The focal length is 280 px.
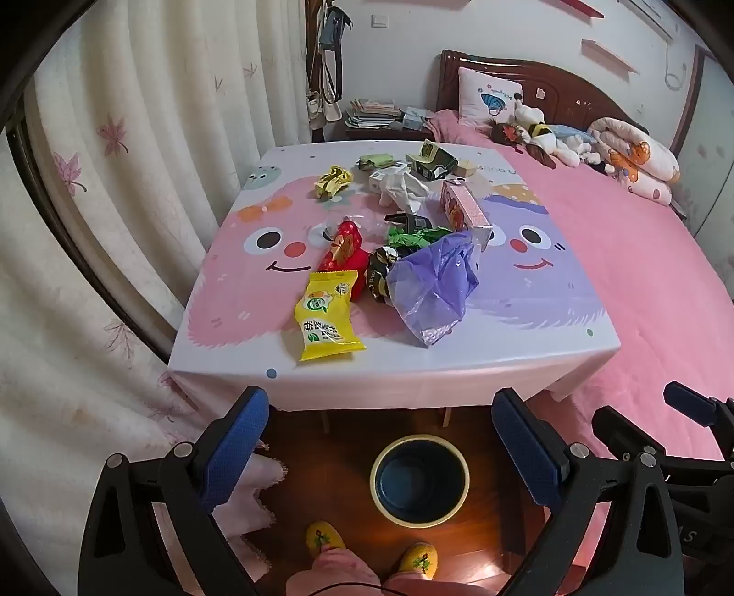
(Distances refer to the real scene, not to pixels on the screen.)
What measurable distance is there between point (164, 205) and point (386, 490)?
80.7 centimetres

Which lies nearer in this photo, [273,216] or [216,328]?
[216,328]

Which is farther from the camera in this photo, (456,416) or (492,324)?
(456,416)

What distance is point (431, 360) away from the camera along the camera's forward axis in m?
0.326

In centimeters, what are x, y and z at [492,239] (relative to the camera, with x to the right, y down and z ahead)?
(20.8, -12.9, 45.0)

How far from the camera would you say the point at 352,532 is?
2.063 feet

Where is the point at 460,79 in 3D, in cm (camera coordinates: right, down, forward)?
(52.8, -140.9, 119.7)

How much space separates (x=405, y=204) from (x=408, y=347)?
28.5 centimetres

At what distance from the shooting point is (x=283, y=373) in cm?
31.7

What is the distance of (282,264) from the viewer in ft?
1.362

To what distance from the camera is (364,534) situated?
62.6cm

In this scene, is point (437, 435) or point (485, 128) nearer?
point (437, 435)

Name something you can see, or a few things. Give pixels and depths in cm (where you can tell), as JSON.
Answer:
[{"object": "bin", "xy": [420, 479], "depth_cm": 66.0}, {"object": "trash", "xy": [395, 239]}, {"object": "table", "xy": [459, 367], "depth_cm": 32.0}]

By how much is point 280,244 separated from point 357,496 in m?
0.705

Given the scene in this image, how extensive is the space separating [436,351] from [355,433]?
592mm

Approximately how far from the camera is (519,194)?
0.552m

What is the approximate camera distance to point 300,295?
14.90 inches

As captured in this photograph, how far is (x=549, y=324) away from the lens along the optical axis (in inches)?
13.82
